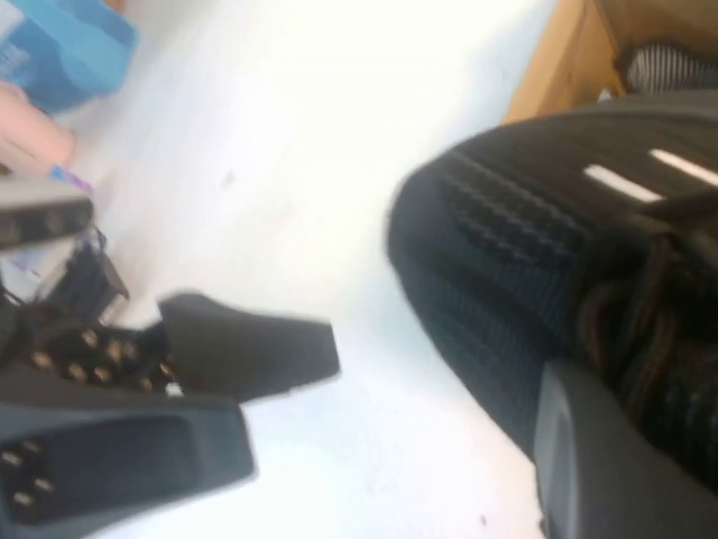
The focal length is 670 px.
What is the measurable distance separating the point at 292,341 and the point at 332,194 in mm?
456

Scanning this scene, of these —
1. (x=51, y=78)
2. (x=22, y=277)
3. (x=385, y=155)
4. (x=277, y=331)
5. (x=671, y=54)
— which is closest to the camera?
(x=277, y=331)

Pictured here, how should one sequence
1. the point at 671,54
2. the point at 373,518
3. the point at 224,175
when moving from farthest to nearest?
1. the point at 224,175
2. the point at 373,518
3. the point at 671,54

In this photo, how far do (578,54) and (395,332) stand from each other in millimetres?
252

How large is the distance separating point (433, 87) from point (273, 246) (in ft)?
0.762

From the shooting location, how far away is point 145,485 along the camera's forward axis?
19.3cm

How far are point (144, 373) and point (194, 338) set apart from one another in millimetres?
23

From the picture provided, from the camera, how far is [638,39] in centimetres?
43.3

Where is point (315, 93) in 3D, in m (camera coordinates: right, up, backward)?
(-0.040, 0.218, -0.803)

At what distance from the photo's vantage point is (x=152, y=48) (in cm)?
118.6

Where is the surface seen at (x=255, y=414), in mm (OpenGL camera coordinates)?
(-86, -126, -620)

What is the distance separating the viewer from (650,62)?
1.392ft

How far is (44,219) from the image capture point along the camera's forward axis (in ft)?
0.880

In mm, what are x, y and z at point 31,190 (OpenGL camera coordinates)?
(-127, 35, -272)

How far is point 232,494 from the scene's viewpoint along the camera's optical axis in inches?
23.24

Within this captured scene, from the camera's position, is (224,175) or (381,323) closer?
(381,323)

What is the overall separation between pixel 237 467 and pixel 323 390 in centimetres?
39.6

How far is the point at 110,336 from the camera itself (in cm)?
25.6

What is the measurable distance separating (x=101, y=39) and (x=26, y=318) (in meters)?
1.012

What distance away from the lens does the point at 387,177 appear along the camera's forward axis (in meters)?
0.658

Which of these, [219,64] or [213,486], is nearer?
[213,486]

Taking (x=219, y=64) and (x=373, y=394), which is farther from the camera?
(x=219, y=64)

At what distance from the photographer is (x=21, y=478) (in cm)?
19.0
